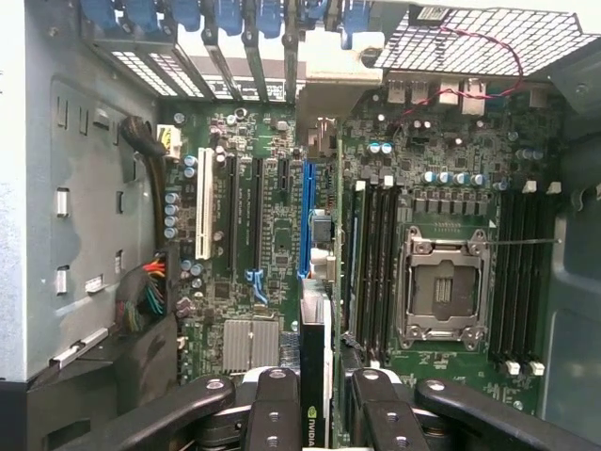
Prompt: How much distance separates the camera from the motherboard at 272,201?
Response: I'd say 30.0 cm.

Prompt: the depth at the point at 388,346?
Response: Around 30.8 cm.

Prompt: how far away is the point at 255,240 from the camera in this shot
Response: 29.9 cm, roughly.

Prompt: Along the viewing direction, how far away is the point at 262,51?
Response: I'd say 19.4 cm.

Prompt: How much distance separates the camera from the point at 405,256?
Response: It's 29.2 cm away.

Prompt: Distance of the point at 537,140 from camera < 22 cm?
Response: no

